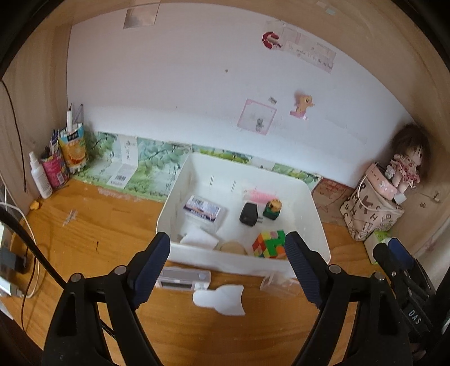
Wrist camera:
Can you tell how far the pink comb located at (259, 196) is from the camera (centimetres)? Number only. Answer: 44
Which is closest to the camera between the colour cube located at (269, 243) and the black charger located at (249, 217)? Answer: colour cube
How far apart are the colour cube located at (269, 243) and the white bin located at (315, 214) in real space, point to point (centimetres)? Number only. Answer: 14
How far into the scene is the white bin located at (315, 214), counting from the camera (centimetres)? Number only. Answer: 35
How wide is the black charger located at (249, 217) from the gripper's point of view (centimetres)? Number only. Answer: 4
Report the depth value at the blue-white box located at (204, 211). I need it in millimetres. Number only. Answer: 350
